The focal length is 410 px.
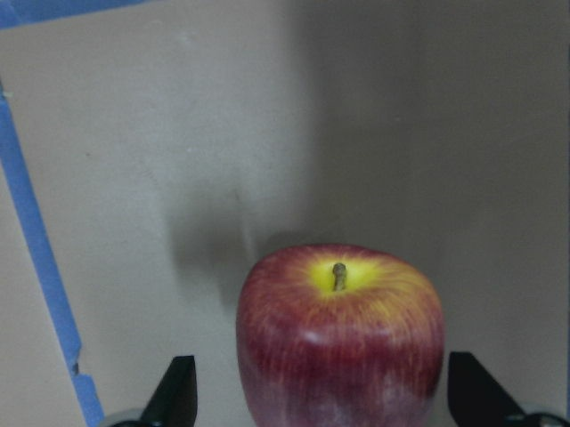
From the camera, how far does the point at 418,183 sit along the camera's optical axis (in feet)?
0.594

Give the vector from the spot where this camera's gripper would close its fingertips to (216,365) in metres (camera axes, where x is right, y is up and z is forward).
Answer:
(-0.047, -0.015, 0.040)

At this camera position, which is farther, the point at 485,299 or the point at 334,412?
the point at 485,299

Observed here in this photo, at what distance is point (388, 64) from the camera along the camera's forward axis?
168mm

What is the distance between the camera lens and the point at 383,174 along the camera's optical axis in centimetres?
17.9

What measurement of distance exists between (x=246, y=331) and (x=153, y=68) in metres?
0.109

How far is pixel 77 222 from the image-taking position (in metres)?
0.180

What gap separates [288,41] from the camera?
165mm

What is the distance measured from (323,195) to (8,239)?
0.140 m

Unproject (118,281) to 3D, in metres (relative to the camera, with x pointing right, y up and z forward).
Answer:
(-0.077, -0.030, 0.187)

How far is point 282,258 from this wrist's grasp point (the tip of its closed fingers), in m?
0.043

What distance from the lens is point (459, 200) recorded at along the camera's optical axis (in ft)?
0.602

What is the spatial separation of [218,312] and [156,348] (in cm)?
3.5

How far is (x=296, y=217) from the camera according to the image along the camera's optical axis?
0.183 m

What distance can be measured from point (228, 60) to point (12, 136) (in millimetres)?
94

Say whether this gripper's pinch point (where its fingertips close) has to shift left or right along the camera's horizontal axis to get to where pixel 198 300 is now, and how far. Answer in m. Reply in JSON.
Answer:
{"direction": "left", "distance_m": 0.054}

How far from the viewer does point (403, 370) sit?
122 millimetres

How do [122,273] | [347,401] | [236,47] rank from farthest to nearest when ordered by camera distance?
1. [122,273]
2. [236,47]
3. [347,401]

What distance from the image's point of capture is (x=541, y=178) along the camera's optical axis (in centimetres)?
18.2

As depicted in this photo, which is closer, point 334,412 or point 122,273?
point 334,412

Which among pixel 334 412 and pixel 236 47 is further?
pixel 236 47

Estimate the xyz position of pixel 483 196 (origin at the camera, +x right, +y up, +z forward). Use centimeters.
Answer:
(8.7, 0.8, 18.3)

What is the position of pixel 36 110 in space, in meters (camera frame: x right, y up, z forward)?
(-0.102, 0.043, 0.168)

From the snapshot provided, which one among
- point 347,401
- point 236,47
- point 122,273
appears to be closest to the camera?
point 347,401

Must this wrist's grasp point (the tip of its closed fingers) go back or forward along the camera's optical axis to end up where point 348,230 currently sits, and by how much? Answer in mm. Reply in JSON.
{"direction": "forward", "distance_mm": 25}

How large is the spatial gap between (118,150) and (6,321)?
0.322 feet

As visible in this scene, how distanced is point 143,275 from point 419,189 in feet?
0.423
